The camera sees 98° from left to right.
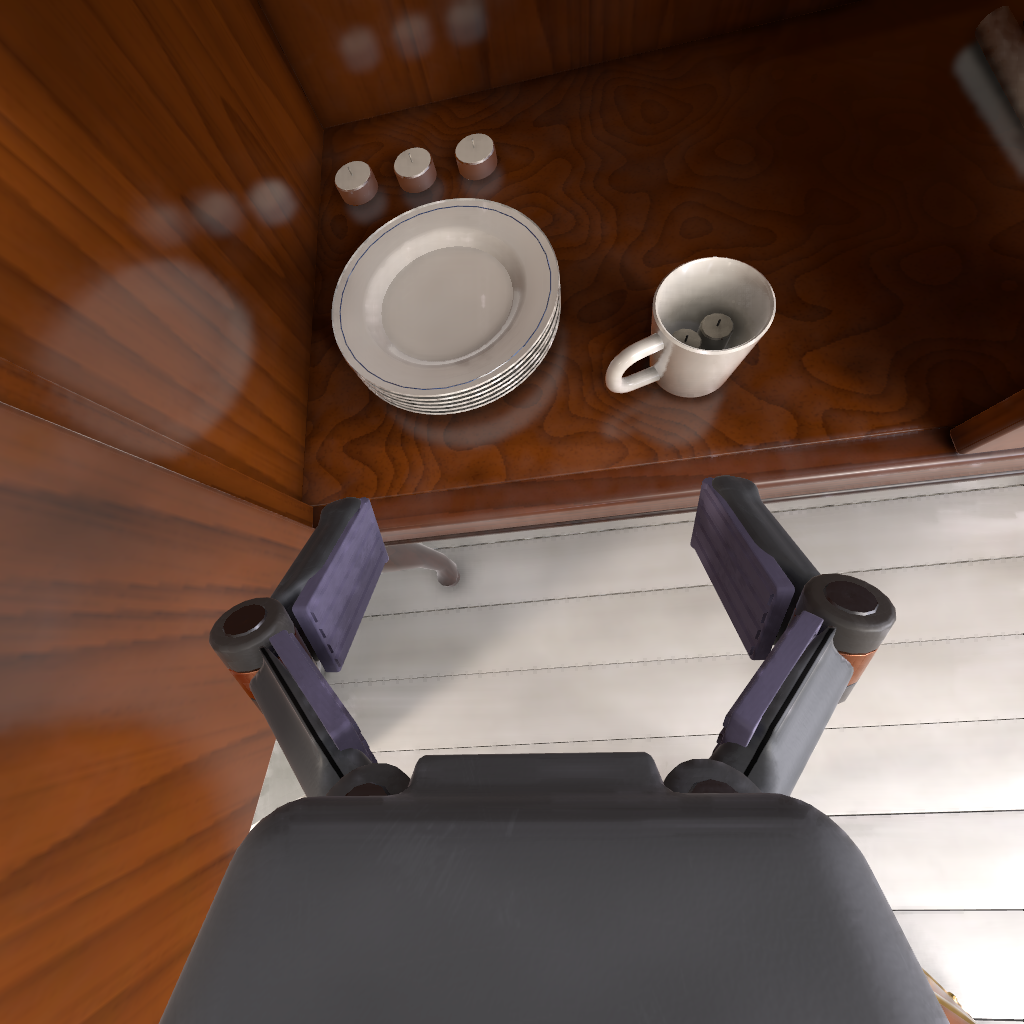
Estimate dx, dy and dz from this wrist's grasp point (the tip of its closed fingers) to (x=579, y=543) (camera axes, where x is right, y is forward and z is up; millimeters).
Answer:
(106, 602, -50)

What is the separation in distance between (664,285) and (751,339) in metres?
0.065

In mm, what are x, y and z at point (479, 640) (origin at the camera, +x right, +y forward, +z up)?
(-53, 721, -209)

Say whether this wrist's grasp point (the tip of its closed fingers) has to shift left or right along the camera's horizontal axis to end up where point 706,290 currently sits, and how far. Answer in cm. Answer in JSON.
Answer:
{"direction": "right", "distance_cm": 12.7}

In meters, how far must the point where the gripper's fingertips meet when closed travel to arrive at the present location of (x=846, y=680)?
0.083

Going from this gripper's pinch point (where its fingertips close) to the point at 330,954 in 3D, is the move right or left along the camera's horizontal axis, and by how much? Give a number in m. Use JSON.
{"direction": "left", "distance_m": 0.023}

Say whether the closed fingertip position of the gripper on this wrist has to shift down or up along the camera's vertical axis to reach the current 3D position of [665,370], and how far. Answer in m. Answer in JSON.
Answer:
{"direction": "up", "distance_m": 0.100}

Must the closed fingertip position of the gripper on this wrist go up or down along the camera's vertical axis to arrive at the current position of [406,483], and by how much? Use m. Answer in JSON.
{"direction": "up", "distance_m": 0.024}

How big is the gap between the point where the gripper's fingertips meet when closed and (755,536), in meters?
0.060

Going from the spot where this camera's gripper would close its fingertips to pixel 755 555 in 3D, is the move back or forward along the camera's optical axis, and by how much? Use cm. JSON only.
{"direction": "back", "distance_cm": 3.8}

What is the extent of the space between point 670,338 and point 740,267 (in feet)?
0.222

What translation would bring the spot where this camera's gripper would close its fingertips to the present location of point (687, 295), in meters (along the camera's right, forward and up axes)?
(0.115, 0.171, 0.152)

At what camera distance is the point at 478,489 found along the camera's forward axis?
0.339 metres

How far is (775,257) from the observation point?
13.83 inches

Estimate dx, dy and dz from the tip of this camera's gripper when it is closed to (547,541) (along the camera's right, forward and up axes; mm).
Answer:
(53, 611, -48)

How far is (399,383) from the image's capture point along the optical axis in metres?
0.324

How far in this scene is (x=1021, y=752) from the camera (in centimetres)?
57.8

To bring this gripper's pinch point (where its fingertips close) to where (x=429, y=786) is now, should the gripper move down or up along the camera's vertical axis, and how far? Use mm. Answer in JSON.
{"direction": "down", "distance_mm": 33}

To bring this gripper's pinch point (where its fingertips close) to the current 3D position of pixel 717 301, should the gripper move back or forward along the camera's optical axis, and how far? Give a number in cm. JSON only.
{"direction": "forward", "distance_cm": 17.2}

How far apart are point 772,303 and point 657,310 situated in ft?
0.220
